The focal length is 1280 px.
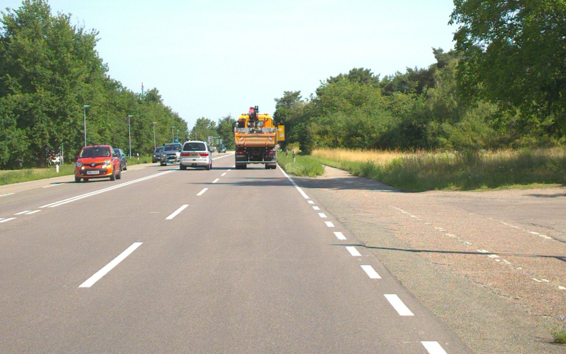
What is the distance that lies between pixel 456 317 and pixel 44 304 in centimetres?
385

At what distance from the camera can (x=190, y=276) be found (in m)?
14.5

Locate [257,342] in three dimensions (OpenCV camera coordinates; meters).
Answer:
(-0.20, 1.25, 9.72)

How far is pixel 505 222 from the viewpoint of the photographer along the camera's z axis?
84.0 ft

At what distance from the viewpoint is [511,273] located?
15.7 meters

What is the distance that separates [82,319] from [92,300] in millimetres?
1358

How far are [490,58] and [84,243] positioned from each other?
103ft

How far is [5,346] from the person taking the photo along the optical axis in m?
9.53

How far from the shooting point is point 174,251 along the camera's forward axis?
698 inches

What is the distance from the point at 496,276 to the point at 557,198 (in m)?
20.2

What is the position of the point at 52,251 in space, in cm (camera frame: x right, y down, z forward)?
(-320, 103, 1777)

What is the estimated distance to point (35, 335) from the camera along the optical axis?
1008 cm

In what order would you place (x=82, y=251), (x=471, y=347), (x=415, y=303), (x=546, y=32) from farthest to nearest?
1. (x=546, y=32)
2. (x=82, y=251)
3. (x=415, y=303)
4. (x=471, y=347)

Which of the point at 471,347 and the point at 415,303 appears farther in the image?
the point at 415,303

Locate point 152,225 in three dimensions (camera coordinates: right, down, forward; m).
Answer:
(-2.35, 0.87, 23.04)

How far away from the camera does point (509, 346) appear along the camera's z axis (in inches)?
388

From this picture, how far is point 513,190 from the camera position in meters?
38.7

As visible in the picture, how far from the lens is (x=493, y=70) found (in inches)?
1782

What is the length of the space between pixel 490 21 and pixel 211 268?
32.9 m

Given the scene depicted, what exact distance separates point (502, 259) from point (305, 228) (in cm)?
535

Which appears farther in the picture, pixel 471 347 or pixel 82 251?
pixel 82 251

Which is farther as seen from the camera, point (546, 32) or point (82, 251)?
point (546, 32)

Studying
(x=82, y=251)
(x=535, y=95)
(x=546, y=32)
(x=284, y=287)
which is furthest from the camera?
(x=535, y=95)
